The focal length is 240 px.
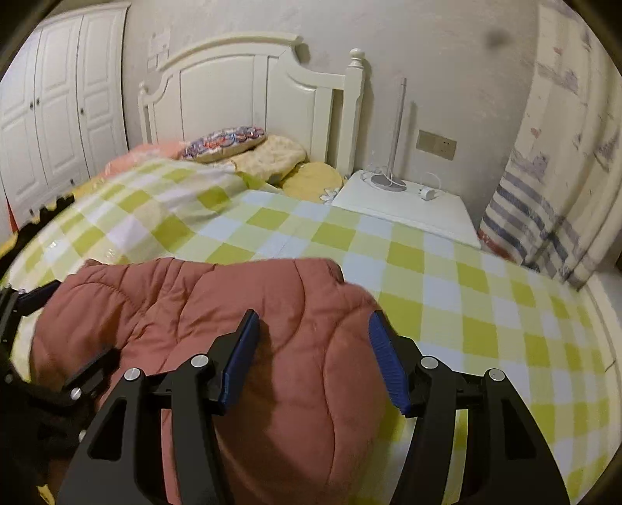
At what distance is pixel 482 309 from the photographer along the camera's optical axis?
26.2 centimetres

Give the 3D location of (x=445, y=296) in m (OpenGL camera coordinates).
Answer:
(0.175, -0.052, -0.280)

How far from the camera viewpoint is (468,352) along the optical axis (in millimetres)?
214

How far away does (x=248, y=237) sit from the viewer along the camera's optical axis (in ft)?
1.153

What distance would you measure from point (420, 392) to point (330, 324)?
0.068 metres

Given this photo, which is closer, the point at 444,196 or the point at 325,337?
the point at 325,337

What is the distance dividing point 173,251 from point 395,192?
0.813m

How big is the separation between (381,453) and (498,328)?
0.224m

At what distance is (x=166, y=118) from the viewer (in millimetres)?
1173

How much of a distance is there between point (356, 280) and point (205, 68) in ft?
4.490

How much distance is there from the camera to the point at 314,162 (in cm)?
103.0

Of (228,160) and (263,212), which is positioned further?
(228,160)

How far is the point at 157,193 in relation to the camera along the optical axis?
0.350 meters

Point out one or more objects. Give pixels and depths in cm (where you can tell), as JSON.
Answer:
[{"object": "white wardrobe", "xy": [51, 113]}, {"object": "white nightstand", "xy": [411, 209], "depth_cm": 77.5}]

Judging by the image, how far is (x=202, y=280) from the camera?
0.482ft

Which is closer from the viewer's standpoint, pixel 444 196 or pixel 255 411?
pixel 255 411

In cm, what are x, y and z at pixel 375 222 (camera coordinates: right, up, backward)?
(10.8, 5.9, -40.2)

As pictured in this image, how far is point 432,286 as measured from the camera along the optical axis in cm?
29.4
